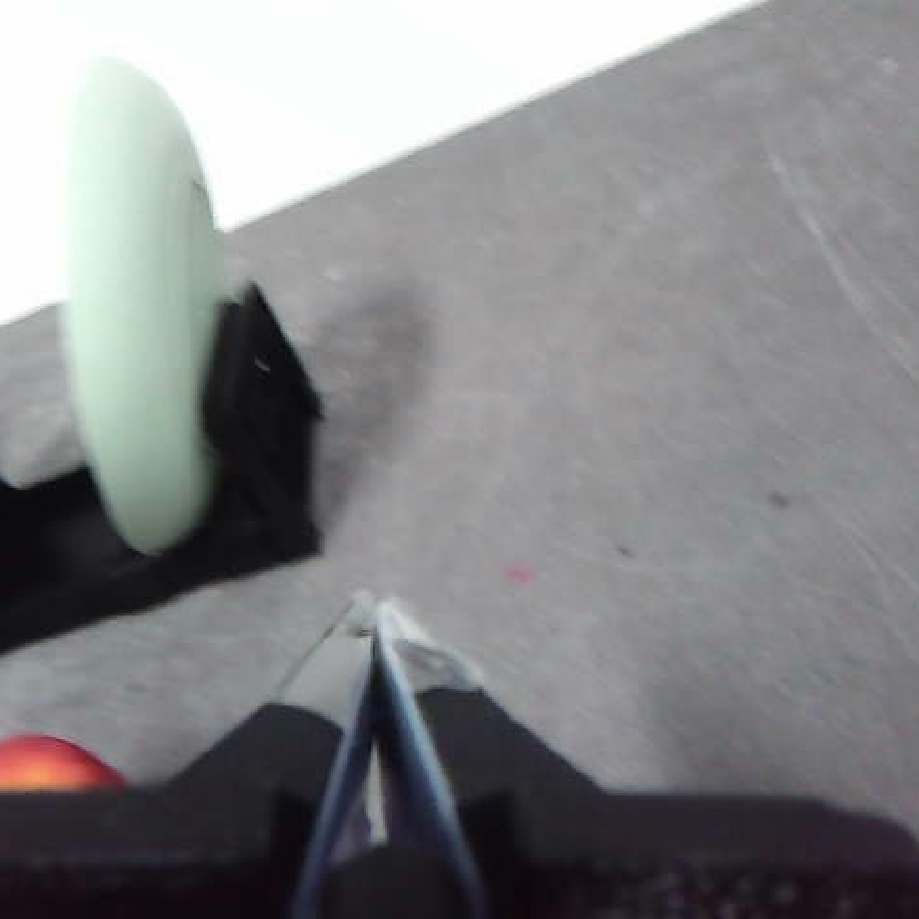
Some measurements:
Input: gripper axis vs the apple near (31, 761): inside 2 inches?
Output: No.
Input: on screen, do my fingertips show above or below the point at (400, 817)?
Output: Above.
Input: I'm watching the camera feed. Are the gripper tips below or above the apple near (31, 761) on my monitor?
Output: Above.
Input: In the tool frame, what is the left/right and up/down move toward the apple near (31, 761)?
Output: 97 millimeters left, 96 millimeters down.
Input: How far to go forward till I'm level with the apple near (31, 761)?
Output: Roughly 82 millimeters.
